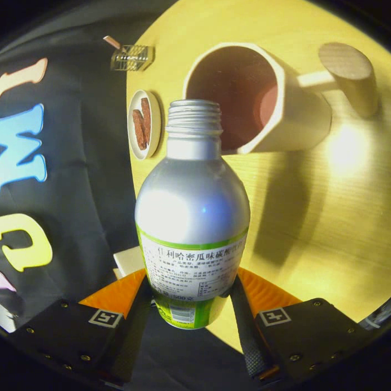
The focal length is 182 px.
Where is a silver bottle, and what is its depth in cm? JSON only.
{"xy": [192, 213], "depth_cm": 7.6}
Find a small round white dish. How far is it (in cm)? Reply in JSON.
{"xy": [144, 124], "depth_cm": 41.9}
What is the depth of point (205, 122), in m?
0.077
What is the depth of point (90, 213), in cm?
65.6
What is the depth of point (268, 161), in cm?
21.3
